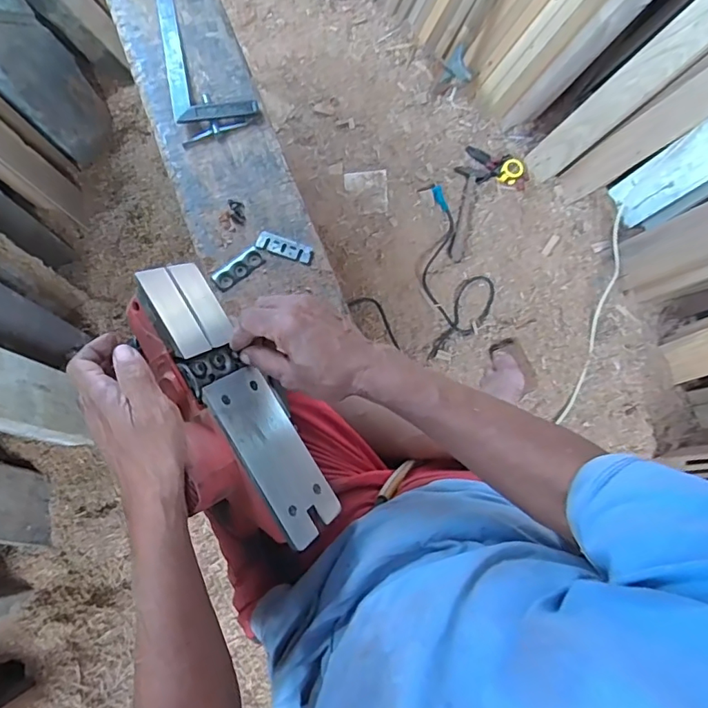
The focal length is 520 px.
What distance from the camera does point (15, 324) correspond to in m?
0.869

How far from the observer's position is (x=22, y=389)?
31.63 inches

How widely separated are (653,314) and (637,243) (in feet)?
0.834

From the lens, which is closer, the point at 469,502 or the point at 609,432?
the point at 469,502

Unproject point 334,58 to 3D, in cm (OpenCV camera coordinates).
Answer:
(-6.8, -87.1, 155.2)

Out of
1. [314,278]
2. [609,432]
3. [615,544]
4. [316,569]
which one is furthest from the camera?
[609,432]

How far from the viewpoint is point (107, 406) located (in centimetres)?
36.9

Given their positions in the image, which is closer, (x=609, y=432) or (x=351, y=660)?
(x=351, y=660)

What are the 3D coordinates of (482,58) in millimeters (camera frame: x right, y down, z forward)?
(342, -813, 1505)

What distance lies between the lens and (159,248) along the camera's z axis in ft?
3.953

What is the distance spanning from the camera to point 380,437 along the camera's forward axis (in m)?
0.629

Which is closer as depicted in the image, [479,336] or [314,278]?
[314,278]

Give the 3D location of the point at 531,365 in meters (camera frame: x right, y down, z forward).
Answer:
(0.435, 0.031, 1.388)

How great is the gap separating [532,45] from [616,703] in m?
1.513

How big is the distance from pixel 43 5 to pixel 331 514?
4.625 ft

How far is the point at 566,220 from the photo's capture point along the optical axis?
4.997 feet

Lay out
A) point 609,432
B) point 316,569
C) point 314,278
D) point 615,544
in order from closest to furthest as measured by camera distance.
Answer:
1. point 615,544
2. point 316,569
3. point 314,278
4. point 609,432

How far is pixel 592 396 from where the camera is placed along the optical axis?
1374 mm

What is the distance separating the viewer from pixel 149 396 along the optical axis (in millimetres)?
362

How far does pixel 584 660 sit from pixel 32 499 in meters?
0.905

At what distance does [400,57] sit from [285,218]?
1.097 metres

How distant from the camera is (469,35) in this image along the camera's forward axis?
1.490 m

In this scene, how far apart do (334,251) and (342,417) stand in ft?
2.996
